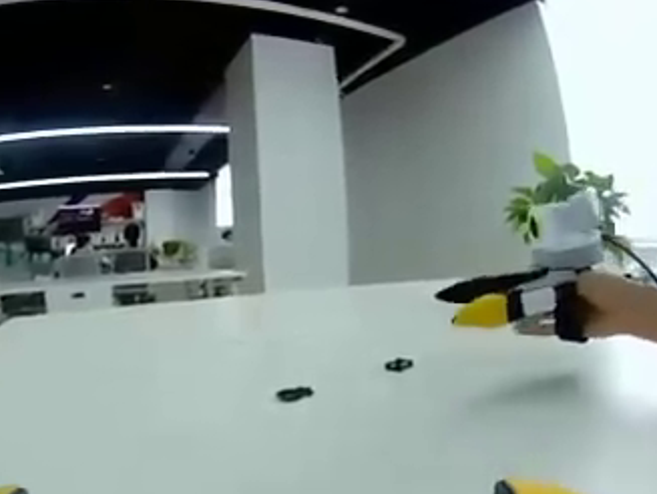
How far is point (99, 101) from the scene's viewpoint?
12.050ft

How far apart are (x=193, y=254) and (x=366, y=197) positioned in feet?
7.670

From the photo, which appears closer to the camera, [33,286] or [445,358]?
[445,358]

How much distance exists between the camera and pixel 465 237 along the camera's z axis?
9.746 feet

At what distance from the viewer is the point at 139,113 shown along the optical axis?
13.679 ft

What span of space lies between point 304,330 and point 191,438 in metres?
0.398

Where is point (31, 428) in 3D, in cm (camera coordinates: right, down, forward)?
(-23.4, 14.3, 25.7)

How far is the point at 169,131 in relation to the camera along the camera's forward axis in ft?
15.021

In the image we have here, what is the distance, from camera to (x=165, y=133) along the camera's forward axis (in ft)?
15.177

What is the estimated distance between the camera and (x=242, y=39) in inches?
121.95

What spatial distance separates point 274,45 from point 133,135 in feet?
7.932

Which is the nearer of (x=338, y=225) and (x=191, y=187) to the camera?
(x=338, y=225)

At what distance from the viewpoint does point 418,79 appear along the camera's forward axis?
10.577 feet

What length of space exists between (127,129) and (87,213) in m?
1.131

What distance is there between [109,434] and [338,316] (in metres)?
0.559

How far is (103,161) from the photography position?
4795mm

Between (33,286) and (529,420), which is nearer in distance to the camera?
(529,420)

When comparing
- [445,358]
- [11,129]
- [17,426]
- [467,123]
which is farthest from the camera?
[11,129]

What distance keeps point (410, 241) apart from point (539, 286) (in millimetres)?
3120

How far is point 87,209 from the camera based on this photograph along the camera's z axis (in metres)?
4.480

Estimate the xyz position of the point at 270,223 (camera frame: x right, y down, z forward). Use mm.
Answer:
(-401, -161, 2947)

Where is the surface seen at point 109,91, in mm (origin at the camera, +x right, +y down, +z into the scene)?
(-2029, -1578, 3545)

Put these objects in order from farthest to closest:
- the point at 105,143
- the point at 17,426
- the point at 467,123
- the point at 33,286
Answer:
the point at 105,143
the point at 467,123
the point at 33,286
the point at 17,426
